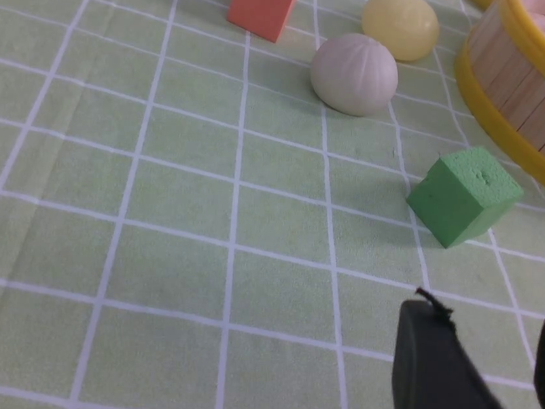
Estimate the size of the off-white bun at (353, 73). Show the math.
Actual span ≈ 5.1 cm
Endpoints: (315, 54), (394, 94)
Span in the image = √((394 - 315)² + (94 - 54)²) = 89 px
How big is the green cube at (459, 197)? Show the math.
Actual span ≈ 4.8 cm
Endpoints: (427, 227), (498, 162)
Span in the image = √((498 - 427)² + (227 - 162)²) = 96 px
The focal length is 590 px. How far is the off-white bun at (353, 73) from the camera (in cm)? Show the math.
Distance = focal length × actual span / span in the image = 590 × 5.1 / 89 = 33.8 cm
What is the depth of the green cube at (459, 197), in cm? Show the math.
Distance = focal length × actual span / span in the image = 590 × 4.8 / 96 = 29.5 cm
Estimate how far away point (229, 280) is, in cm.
24.1
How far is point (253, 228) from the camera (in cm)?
26.4
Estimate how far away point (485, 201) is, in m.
0.278
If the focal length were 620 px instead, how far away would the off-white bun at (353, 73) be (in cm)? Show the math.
Distance = focal length × actual span / span in the image = 620 × 5.1 / 89 = 35.5 cm
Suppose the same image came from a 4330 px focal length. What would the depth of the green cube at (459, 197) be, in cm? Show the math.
Distance = focal length × actual span / span in the image = 4330 × 4.8 / 96 = 216.5 cm
